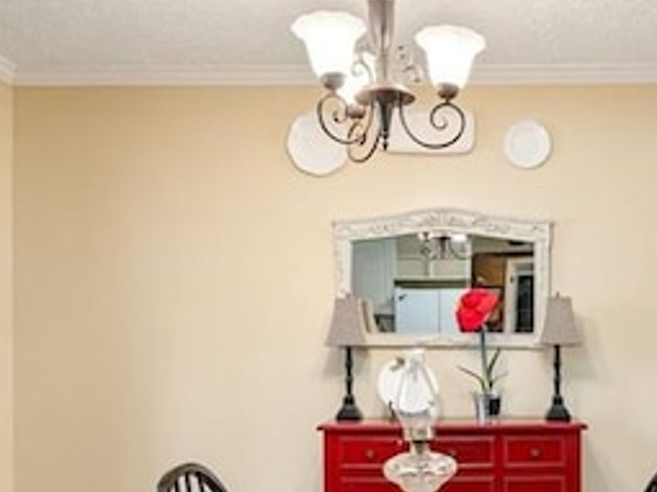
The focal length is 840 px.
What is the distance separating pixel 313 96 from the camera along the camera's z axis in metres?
3.88

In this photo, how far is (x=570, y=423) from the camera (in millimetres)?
3246

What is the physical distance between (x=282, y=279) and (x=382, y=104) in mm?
1756

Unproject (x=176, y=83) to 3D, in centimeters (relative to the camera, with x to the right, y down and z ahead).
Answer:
(-65, -69, 397)

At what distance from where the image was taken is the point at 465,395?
3.61 meters

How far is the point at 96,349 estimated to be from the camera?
3.88m

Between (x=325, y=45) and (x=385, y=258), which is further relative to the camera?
(x=385, y=258)

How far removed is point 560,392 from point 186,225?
1.81 m

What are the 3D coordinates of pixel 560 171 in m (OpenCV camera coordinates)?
(1.03, -0.32, 3.70)

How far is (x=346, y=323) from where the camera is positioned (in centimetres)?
356

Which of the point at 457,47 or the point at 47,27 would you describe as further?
the point at 47,27

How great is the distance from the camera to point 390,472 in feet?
6.88

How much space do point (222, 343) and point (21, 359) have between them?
90 centimetres

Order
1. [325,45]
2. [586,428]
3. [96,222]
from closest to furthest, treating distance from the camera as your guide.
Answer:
[325,45]
[586,428]
[96,222]

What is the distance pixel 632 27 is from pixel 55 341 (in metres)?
2.77

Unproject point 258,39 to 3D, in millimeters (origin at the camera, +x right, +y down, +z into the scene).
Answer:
(-255, -790, 3524)

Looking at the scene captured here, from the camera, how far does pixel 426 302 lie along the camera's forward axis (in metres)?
3.69

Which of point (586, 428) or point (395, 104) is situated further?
point (586, 428)

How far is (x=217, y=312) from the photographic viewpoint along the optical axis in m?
3.83

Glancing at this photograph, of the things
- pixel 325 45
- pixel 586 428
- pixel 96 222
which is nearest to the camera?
pixel 325 45

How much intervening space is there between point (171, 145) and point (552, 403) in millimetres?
2031

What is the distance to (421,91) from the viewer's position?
150 inches

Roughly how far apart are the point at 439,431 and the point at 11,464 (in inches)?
76.5
